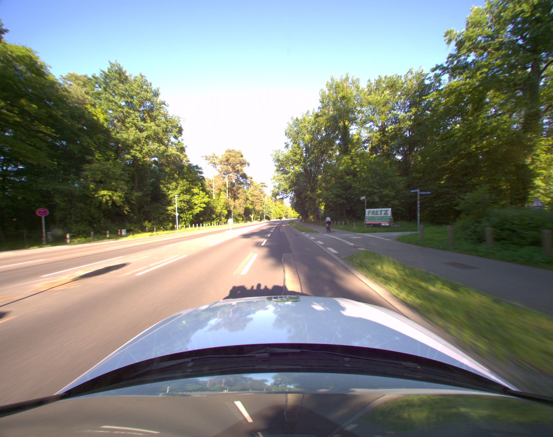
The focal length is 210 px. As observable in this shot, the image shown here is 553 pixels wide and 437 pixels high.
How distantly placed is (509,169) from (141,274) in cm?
2604

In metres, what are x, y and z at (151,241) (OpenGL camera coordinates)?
(-9.90, -1.80, -15.87)

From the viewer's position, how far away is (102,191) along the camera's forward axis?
2096cm

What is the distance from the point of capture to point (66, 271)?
639 centimetres

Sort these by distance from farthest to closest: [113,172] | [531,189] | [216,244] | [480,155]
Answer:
[531,189] > [113,172] > [480,155] > [216,244]

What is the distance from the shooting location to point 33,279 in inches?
223

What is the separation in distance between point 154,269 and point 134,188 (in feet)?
96.4

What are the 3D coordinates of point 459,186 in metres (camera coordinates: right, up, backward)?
(18.18, 3.10, -21.07)

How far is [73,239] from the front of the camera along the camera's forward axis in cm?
1871

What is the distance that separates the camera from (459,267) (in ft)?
19.4

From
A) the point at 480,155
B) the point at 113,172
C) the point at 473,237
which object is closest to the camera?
the point at 473,237

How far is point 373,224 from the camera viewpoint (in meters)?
21.5

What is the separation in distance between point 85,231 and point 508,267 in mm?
29016

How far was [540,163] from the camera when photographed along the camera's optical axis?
23839 millimetres

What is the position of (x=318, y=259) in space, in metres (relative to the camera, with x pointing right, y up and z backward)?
(1.40, -1.54, -7.63)

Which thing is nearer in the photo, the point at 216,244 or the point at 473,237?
the point at 473,237

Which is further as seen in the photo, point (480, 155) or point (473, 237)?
point (480, 155)

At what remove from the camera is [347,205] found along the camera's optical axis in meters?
30.0

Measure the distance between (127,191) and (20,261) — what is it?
17.8 m

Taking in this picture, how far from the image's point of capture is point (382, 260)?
21.6 feet

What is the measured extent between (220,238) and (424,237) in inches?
540

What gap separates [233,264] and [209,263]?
2.90 feet

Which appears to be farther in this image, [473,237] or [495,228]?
[473,237]
